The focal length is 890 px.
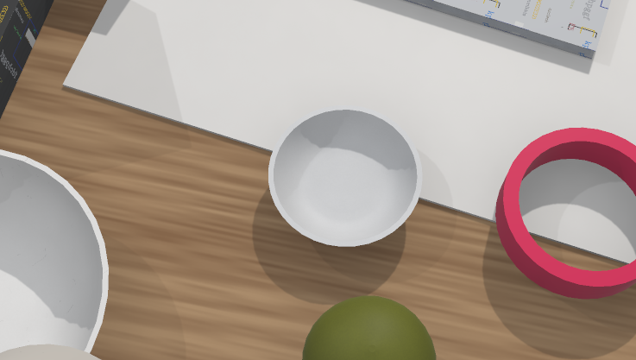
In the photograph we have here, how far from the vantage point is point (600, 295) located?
481 millimetres

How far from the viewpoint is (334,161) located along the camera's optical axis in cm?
51.5

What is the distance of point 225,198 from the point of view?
0.514 meters

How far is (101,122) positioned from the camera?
53.3cm

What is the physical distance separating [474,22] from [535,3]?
39 mm

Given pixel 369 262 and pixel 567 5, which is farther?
pixel 567 5

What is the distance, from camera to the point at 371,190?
508 millimetres

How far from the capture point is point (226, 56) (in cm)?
54.8

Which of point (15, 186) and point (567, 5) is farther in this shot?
point (567, 5)

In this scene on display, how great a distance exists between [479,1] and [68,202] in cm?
27.5

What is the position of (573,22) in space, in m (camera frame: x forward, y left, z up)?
(0.545, -0.157, 0.097)

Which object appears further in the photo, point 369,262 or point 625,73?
point 625,73

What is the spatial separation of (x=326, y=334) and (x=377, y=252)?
0.089 meters

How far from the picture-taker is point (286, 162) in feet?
1.662

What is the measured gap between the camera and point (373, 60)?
1.793ft

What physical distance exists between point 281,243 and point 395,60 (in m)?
0.136

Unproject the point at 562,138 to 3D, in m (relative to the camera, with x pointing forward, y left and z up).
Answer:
(0.498, -0.137, 0.023)
